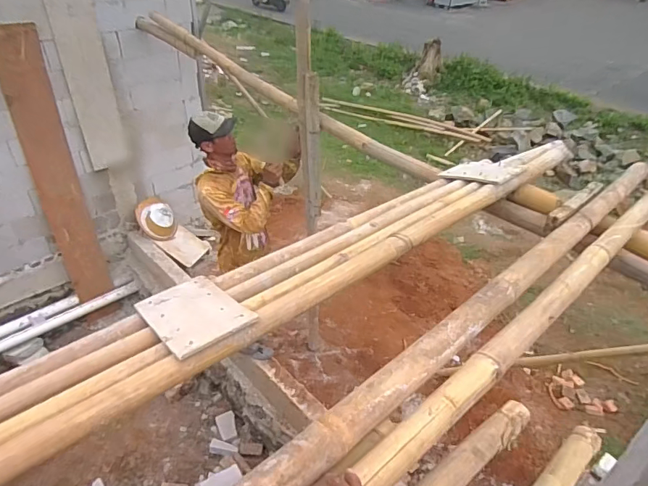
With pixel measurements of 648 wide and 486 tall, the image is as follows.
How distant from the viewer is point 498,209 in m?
1.661

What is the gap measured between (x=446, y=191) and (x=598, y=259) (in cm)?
49.8

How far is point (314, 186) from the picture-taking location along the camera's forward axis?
7.829 ft

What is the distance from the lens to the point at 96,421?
75.0 centimetres

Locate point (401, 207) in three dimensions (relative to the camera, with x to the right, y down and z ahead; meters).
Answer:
(0.236, -0.107, 1.364)

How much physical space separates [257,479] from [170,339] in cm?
39.6

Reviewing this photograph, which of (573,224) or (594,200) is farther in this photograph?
(594,200)

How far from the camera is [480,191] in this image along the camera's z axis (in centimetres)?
140.6

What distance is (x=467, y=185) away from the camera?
1.480 m

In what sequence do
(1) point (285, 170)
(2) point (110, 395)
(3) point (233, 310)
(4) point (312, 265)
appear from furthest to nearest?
1. (1) point (285, 170)
2. (4) point (312, 265)
3. (3) point (233, 310)
4. (2) point (110, 395)

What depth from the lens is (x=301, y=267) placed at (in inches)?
44.57

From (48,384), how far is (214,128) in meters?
1.603

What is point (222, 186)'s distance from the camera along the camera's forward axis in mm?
2368

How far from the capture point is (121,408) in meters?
0.775

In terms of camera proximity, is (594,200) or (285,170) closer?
(594,200)

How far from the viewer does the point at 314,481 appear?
0.609 meters

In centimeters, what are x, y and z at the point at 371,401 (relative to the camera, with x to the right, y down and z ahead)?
(7.3, 24.4, 69.4)

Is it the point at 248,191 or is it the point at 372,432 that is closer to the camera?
the point at 372,432

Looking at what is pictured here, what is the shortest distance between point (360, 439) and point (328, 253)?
0.580m

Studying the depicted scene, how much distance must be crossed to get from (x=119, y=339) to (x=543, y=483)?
0.826m

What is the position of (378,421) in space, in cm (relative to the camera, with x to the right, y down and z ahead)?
(8.5, 27.6, 69.6)

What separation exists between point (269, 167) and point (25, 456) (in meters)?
1.781

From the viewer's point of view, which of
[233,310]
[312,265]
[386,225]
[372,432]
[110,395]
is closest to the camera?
[372,432]
